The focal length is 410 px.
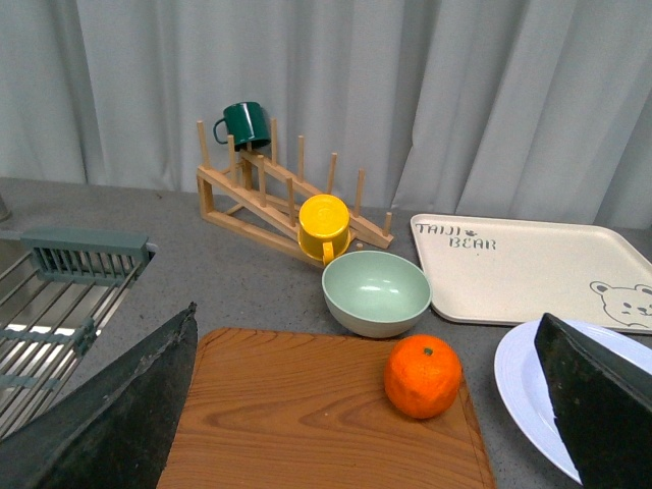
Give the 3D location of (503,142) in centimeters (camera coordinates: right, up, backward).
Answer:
(30.8, 18.7, -69.8)

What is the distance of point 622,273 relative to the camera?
2.172ft

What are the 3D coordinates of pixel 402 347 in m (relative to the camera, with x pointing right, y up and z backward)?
(0.075, -0.094, -0.393)

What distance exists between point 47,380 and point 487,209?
2.439 ft

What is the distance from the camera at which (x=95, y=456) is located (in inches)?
2.48

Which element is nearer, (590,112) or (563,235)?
(590,112)

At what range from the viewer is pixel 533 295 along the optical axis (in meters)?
0.595

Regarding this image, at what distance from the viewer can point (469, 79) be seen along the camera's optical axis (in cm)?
66.4

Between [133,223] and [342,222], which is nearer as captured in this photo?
[342,222]

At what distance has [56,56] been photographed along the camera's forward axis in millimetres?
698

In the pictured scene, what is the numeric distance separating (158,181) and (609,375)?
84.5 centimetres

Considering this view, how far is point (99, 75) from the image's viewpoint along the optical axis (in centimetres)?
68.8

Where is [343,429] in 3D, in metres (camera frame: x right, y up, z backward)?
(0.018, -0.172, -0.390)

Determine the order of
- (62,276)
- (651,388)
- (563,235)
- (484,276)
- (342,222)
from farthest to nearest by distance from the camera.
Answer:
(563,235)
(62,276)
(484,276)
(342,222)
(651,388)

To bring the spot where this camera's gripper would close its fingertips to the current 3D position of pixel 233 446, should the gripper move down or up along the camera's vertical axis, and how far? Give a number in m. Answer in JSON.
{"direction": "down", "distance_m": 0.160}

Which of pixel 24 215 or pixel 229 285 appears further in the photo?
pixel 24 215

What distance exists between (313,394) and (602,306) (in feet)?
1.483

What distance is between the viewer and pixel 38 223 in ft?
2.283

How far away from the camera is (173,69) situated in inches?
27.49

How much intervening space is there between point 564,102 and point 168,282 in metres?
0.691

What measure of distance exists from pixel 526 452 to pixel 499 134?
0.506 meters

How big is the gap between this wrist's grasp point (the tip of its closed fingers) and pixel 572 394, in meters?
0.047

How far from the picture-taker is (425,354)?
1.252 feet

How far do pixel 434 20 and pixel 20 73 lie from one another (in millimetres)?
704

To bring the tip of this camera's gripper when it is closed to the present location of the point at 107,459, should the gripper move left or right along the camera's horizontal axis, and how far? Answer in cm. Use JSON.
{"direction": "left", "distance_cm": 4.6}

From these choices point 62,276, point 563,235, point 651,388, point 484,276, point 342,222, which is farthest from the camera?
point 563,235

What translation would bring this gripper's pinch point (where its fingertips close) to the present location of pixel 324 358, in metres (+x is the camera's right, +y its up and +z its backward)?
(-0.011, -0.103, -0.358)
